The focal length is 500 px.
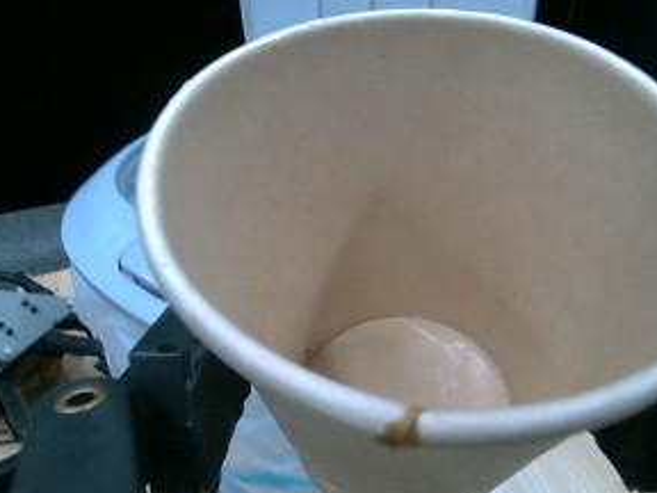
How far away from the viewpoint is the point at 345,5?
0.849 feet

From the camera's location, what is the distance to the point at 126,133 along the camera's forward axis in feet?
4.83

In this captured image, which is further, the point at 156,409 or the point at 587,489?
the point at 587,489

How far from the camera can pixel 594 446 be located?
403 millimetres

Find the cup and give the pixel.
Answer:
[445, 245]

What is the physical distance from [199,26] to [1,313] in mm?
1192

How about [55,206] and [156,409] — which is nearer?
[156,409]

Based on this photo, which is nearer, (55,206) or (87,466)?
(87,466)

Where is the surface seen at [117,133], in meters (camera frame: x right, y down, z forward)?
(-0.604, -0.325, 1.465)

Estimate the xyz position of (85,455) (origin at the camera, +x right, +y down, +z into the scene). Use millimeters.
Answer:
(-27, 23, 56)

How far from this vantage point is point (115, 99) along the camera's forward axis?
1403 millimetres

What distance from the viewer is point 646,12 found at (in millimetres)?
1288

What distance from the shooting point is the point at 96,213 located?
234 mm

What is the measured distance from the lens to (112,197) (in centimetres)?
24.2

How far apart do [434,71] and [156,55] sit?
1.44 meters

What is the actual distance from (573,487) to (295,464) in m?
0.27

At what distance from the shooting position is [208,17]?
4.406 feet
